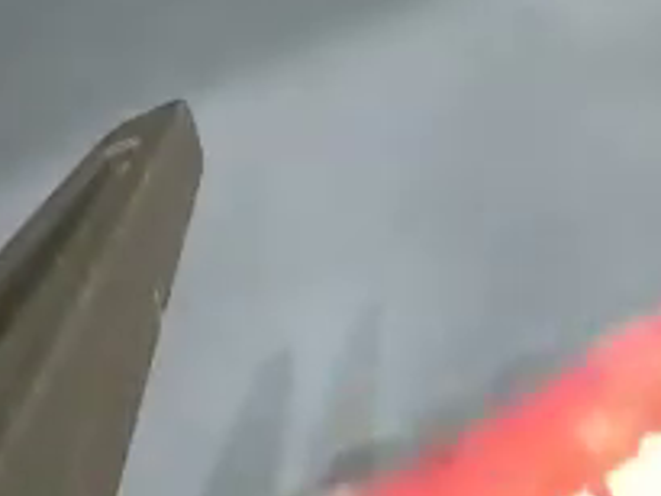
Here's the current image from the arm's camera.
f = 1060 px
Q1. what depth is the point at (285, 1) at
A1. 362 mm

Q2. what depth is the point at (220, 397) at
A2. 278 mm

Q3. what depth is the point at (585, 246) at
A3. 284 mm

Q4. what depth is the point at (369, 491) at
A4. 255 mm

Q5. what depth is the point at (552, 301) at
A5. 275 mm

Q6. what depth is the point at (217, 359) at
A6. 284 mm

